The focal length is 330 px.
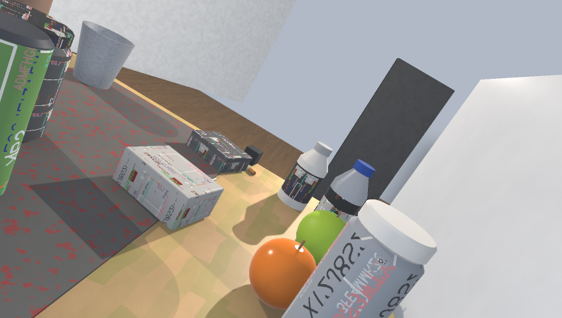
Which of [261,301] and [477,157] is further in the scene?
[477,157]

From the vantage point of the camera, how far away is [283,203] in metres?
0.564

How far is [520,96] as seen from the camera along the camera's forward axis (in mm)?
441

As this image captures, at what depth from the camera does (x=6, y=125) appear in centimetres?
22.4

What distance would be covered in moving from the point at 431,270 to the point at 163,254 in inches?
12.48

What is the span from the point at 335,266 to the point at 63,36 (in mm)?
316

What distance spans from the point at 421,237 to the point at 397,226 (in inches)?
0.80

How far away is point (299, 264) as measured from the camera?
0.980ft

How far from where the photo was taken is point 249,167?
0.609 m

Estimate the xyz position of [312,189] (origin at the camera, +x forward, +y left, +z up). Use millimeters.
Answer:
(560, -54, -51)

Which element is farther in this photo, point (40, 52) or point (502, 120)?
point (502, 120)

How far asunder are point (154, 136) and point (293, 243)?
318mm

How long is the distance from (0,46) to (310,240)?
1.113ft

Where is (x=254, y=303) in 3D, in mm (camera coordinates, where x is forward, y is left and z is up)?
(310, 25, -136)

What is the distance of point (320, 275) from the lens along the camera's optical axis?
240 mm

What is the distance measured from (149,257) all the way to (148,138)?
10.20 inches

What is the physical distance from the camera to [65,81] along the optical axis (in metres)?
0.532

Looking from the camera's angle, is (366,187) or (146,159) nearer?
(146,159)

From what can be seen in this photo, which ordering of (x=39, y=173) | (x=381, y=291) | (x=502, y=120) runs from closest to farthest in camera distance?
1. (x=381, y=291)
2. (x=39, y=173)
3. (x=502, y=120)

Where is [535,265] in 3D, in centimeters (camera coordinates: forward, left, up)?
(27.5, -21.3, -8.9)

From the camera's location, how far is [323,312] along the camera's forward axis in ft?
0.750

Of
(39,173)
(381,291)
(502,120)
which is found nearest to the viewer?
(381,291)

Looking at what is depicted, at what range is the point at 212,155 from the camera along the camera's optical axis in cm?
53.6
